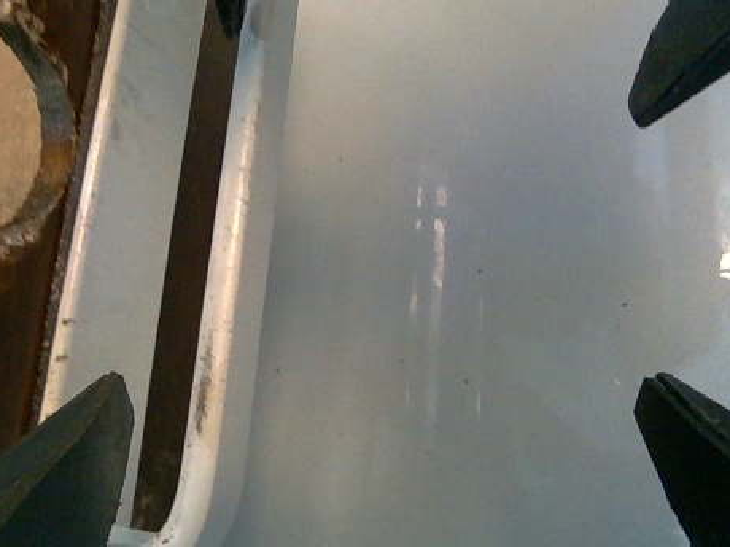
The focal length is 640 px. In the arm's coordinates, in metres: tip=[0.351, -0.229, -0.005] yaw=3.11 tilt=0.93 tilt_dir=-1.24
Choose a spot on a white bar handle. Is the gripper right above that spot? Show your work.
White bar handle: pixel (225, 272)
Going straight down, the gripper lands at: (524, 446)
Offset right in the picture ≈ -0.027 m
Offset up in the picture ≈ 0.021 m
Picture right, in the arm's axes = (cos(yaw), sin(yaw)) = (cos(3.11), sin(3.11)) = (-1.000, 0.032)
Picture up, in the arm's axes = (-sin(yaw), cos(yaw)) = (-0.032, -1.000)
Move = offset right × picture right + offset up × picture up = -0.027 × (-1.000, 0.032) + 0.021 × (-0.032, -1.000) = (0.026, -0.022) m
Target = tip + move = (0.351, -0.229) + (0.026, -0.022) = (0.377, -0.251) m
Distance to move = √(0.026² + (-0.022)²) = 0.034 m
Lined up (within 0.02 m)? 0.034 ≥ 0.02, so no
